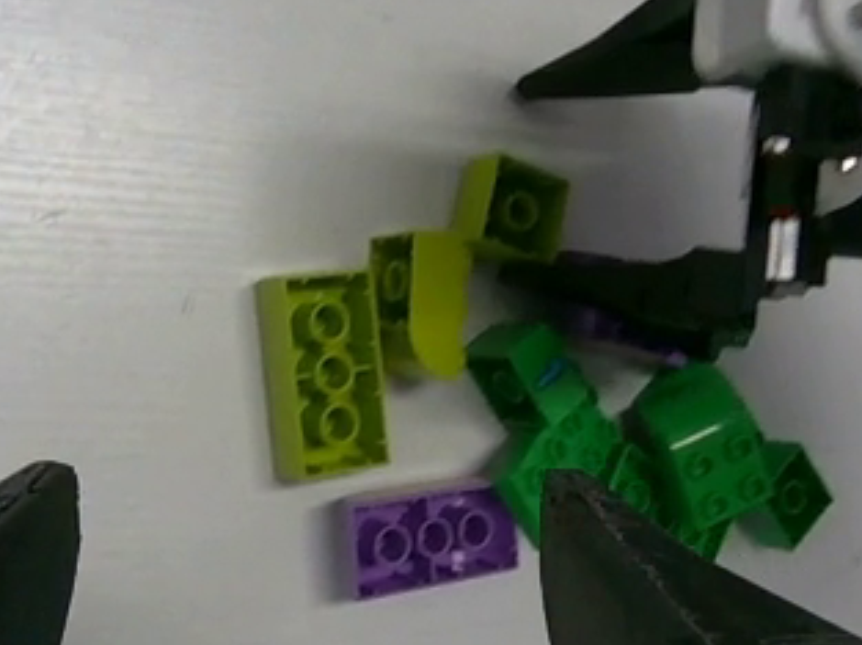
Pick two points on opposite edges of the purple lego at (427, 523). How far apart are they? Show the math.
Actual span ≈ 3.3 cm
Endpoints: (421, 488), (438, 583)
Span in the image = √((438 − 421)² + (583 − 488)²) = 97 px
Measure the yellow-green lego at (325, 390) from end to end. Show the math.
Actual span ≈ 6.4 cm
Endpoints: (314, 276), (335, 476)
Span in the image = √((335 − 314)² + (476 − 276)²) = 201 px
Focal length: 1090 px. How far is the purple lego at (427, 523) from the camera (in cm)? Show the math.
Depth = focal length × actual span / span in the image = 1090 × 3.3 / 97 = 37.1 cm
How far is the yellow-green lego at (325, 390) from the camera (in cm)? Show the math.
Depth = focal length × actual span / span in the image = 1090 × 6.4 / 201 = 34.7 cm
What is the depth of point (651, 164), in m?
0.423
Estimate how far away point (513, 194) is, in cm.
36.5
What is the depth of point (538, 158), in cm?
39.9
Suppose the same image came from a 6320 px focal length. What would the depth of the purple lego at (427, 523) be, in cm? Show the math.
Depth = focal length × actual span / span in the image = 6320 × 3.3 / 97 = 215.0 cm
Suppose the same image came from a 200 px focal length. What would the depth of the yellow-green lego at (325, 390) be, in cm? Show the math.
Depth = focal length × actual span / span in the image = 200 × 6.4 / 201 = 6.4 cm
